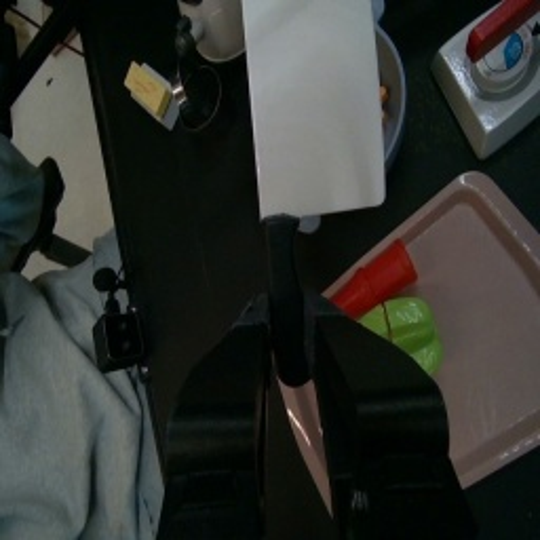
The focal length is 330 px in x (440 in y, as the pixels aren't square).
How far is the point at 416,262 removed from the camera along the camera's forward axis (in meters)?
0.272

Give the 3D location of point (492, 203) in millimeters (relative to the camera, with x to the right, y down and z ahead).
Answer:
(163, -36, 243)

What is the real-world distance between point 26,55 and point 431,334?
71.7cm

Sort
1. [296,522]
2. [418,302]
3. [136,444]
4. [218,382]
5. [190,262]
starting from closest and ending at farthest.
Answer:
[218,382]
[418,302]
[296,522]
[190,262]
[136,444]

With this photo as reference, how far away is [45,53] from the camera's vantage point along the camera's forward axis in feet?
1.910

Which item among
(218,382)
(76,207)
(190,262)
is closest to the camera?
(218,382)

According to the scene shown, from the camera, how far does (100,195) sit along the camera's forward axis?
155.4 cm

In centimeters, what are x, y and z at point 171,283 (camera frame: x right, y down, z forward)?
(-11.9, 1.4, 39.5)

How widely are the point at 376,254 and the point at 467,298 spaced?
0.073 metres

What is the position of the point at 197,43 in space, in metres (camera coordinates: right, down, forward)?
(-0.083, -0.187, 0.365)

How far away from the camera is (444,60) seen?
0.847 ft

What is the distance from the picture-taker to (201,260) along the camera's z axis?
0.378 meters

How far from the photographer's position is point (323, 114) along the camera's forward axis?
0.379 ft

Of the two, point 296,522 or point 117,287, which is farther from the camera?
point 117,287

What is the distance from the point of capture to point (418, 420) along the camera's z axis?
72 mm

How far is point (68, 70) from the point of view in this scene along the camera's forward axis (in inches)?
71.89

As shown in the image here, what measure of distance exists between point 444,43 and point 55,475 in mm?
663

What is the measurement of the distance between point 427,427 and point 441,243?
223 millimetres

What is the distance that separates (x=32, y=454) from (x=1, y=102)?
1.495 ft

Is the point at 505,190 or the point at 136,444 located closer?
the point at 505,190

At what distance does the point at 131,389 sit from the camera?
515 mm

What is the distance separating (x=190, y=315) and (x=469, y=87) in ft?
1.006

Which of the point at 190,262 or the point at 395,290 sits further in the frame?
the point at 190,262
